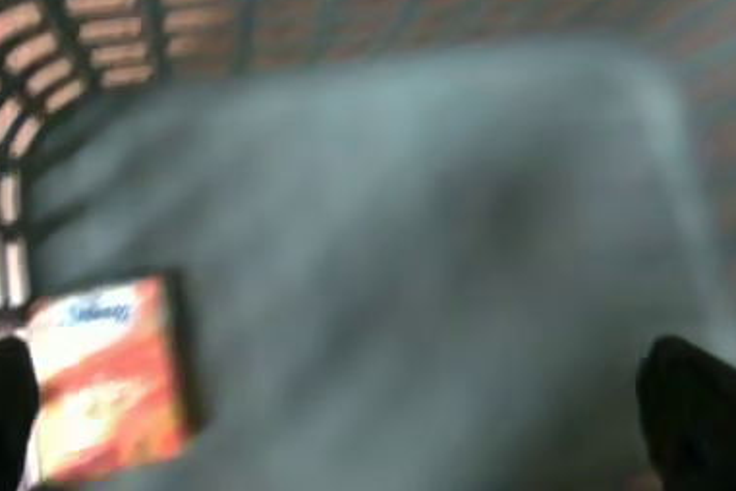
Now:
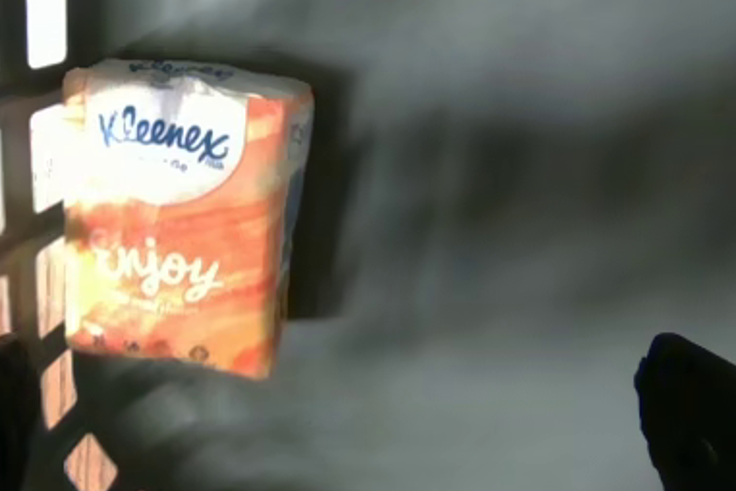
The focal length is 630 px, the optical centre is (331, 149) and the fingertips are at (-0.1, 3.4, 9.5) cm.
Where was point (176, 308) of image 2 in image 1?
[119, 417]
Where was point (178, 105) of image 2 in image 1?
[99, 297]
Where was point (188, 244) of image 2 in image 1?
[120, 371]
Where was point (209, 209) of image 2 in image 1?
[128, 346]
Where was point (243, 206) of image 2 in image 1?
[146, 339]
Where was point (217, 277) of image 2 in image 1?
[141, 386]
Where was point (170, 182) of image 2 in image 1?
[104, 335]
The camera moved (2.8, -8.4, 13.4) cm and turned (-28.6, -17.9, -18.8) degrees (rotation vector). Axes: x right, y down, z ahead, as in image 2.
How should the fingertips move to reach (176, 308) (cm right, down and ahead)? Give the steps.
In image 1: (119, 417)
Lens distortion: small
Corrected for the turn = (119, 417) rotated by (28.6, 17.9, 18.8) degrees = (313, 43)
Shift in y = 43 - 308 = -265 px
Pixels from centre = 43 - 149 = -106 px
Depth = (focal length × move down - pixels from centre × move ahead) / shift = (630 × (-8.4) - (-106) × 13.4) / (-265) = (-5292 - (-1420.4)) / (-265) = -3871.6 / (-265) = 14.6 cm
Right of the camera = (x - centre x) × depth / focal length = (176 - 331) × 14.6 / 630 = -3.6 cm
Down from the camera = (y - centre y) × depth / focal length = (308 - 149) × 14.6 / 630 = 3.7 cm
Offset = (right, down, depth) - fingertips = (-3.6, 3.7, 14.6) - (-0.1, 3.4, 9.5) = (-3.5, 0.3, 5.1) cm
Would closing now pinch that exact spot? no
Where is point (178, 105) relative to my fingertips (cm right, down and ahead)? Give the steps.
In image 1: (99, 297)
Lens distortion: small
Corrected for the turn = (99, 297) rotated by (28.6, 17.9, 18.8) degrees = (320, -70)
Shift in y = -70 - 105 = -175 px
Pixels from centre = -70 - 149 = -219 px
Depth = (focal length × move down - pixels from centre × move ahead) / shift = (630 × (-8.4) - (-219) × 13.4) / (-175) = (-5292 - (-2934.6)) / (-175) = -2357.4 / (-175) = 13.5 cm
Right of the camera = (x - centre x) × depth / focal length = (178 - 331) × 13.5 / 630 = -3.3 cm
Down from the camera = (y - centre y) × depth / focal length = (105 - 149) × 13.5 / 630 = -0.9 cm
Offset = (right, down, depth) - fingertips = (-3.3, -0.9, 13.5) - (-0.1, 3.4, 9.5) = (-3.2, -4.3, 4.0) cm
Would closing now pinch that exact spot? no
